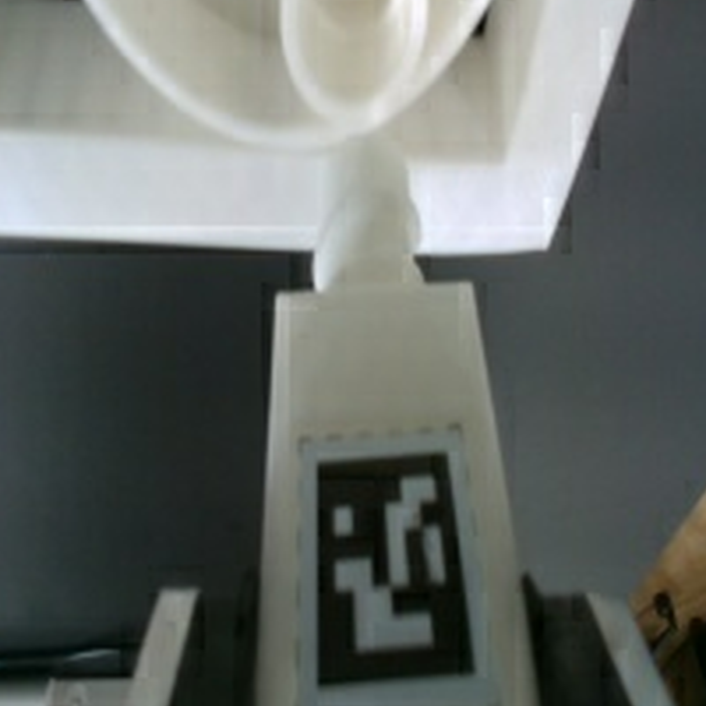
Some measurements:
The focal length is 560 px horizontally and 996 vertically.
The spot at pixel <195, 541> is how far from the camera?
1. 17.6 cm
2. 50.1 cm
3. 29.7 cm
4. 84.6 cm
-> 3
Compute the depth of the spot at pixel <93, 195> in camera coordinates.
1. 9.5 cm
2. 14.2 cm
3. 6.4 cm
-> 2
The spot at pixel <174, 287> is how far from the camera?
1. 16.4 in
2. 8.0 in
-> 2
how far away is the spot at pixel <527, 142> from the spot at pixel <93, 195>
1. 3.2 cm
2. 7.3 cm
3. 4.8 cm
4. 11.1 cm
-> 4
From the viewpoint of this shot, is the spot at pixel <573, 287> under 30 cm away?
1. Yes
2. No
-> 1
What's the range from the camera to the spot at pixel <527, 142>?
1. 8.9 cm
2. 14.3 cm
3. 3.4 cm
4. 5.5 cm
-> 2
